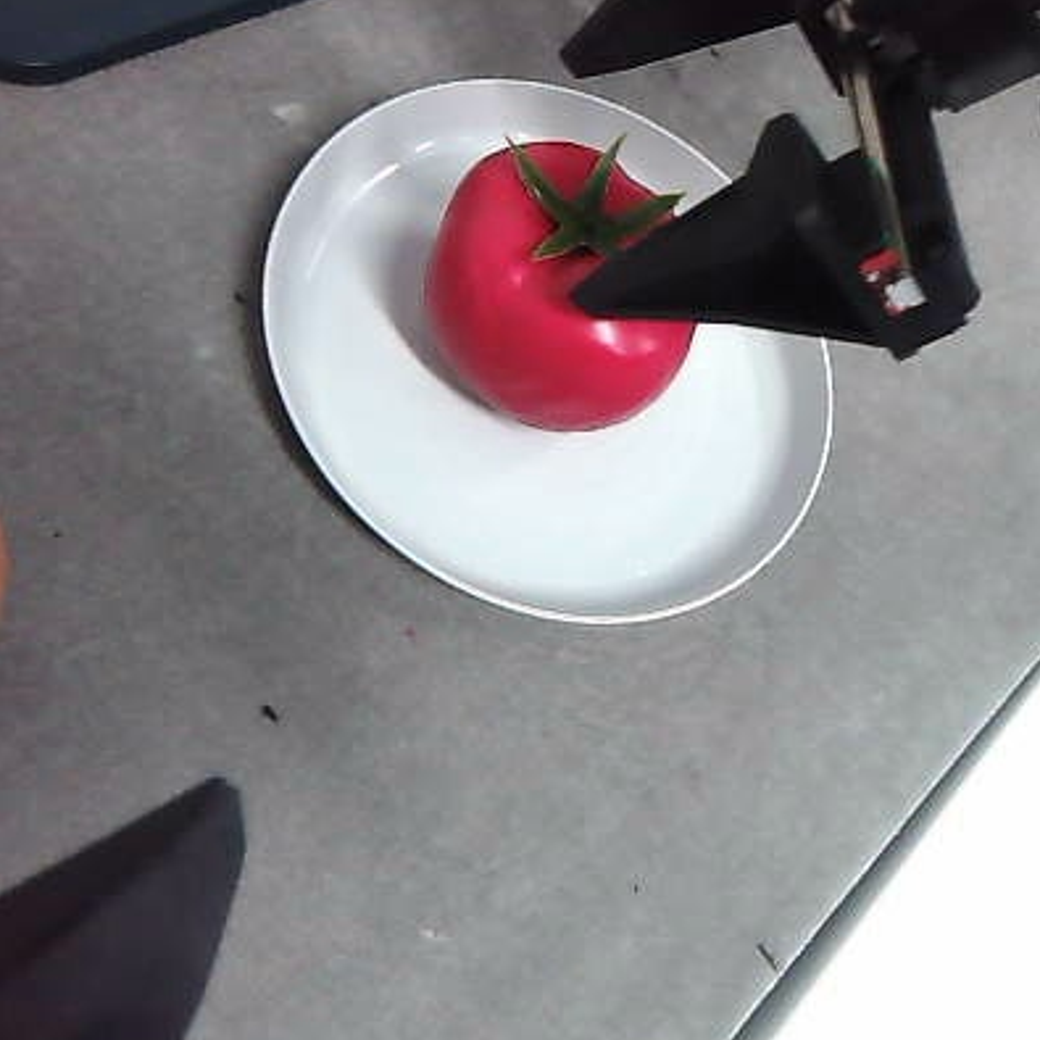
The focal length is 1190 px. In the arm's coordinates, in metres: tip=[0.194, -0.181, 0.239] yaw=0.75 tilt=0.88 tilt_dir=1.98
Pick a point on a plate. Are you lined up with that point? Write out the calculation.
Plate: at (512, 543)
Where the gripper would land, going straight down: (374, 987)
Error right in the picture ≈ 0.025 m
Error up in the picture ≈ 0.124 m
Picture right, in the arm's axes = (cos(yaw), sin(yaw)) = (cos(0.75), sin(0.75)) = (0.732, 0.682)
Picture up, in the arm's axes = (-sin(yaw), cos(yaw)) = (-0.682, 0.732)
Move = error right * picture right + error up * picture up = 0.025 * (0.732, 0.682) + 0.124 * (-0.682, 0.732) = (-0.066, 0.108) m
Goal = tip + move = (0.194, -0.181) + (-0.066, 0.108) = (0.128, -0.073) m
Distance to move = sqrt((-0.066)^2 + 0.108^2) = 0.127 m
Lined up (within 0.02 m)? 0.127 >= 0.02, so no
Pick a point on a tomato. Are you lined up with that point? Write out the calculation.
Tomato: at (551, 290)
Where the gripper would land, going straight down: (374, 987)
Error right in the picture ≈ 0.018 m
Error up in the picture ≈ 0.172 m
Picture right, in the arm's axes = (cos(yaw), sin(yaw)) = (cos(0.75), sin(0.75)) = (0.732, 0.682)
Picture up, in the arm's axes = (-sin(yaw), cos(yaw)) = (-0.682, 0.732)
Move = error right * picture right + error up * picture up = 0.018 * (0.732, 0.682) + 0.172 * (-0.682, 0.732) = (-0.104, 0.138) m
Goal = tip + move = (0.194, -0.181) + (-0.104, 0.138) = (0.090, -0.043) m
Distance to move = sqrt((-0.104)^2 + 0.138^2) = 0.173 m
Lined up (within 0.02 m)? 0.173 >= 0.02, so no
